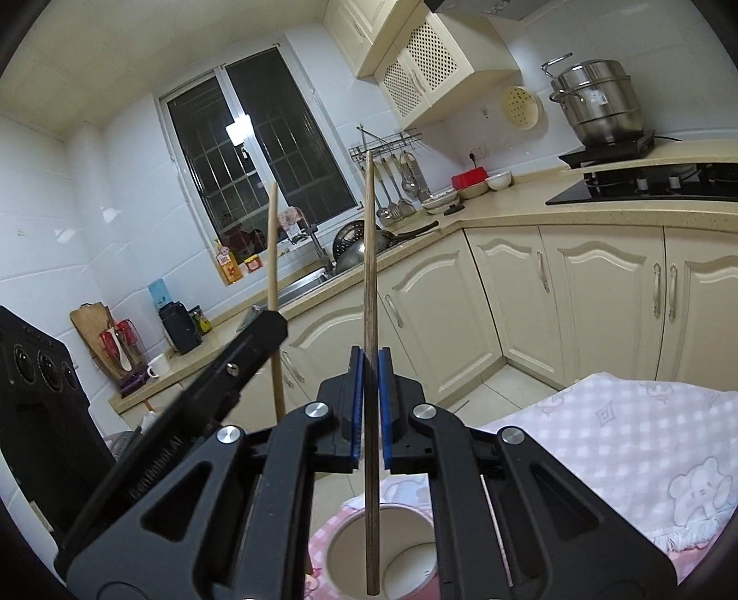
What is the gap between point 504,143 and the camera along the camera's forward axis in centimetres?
126.5

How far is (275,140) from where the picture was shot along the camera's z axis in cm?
144.3

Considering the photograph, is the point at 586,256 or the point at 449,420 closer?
the point at 449,420

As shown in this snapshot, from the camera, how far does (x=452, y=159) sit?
165.0 cm

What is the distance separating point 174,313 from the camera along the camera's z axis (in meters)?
1.048

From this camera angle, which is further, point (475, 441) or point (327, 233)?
point (327, 233)

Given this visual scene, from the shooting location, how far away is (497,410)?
1.074m

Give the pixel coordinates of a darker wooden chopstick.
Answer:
[369, 276]

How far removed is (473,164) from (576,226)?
1.170 metres

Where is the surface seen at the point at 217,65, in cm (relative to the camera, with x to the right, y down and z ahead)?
(-98.5, -139.9, 121.0)

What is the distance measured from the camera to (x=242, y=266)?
1.457m

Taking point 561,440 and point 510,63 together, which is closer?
point 561,440

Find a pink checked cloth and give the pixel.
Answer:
(646,443)

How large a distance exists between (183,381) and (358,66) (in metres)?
1.815

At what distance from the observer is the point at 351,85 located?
1.423m

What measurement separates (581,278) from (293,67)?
186.4cm

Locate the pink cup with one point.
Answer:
(346, 549)

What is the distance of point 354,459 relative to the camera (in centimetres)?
6.7

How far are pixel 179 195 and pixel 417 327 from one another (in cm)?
140.2

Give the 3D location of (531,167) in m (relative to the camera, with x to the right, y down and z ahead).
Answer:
(0.807, -0.593, 1.197)
